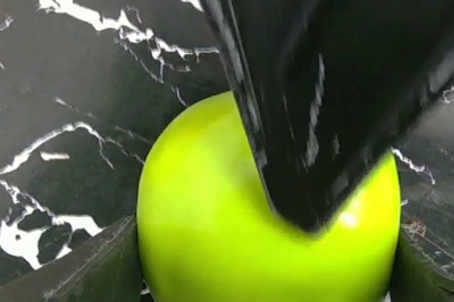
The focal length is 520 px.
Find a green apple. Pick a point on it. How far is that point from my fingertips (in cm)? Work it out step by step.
Where the fingertips would meet: at (269, 241), depth ≈ 14.9 cm
Green apple: at (264, 288), depth ≈ 12.1 cm
Forward = object depth - fingertip depth = 12.1 - 14.9 = -2.8 cm
Right of the fingertips ≈ -0.1 cm
Down from the fingertips ≈ 0.7 cm
Total distance = √(forward² + right² + down²) = √((-2.8)² + (-0.1)² + 0.7²) = 2.9 cm
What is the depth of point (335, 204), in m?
0.101
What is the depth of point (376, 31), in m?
0.077
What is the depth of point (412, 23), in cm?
7.3
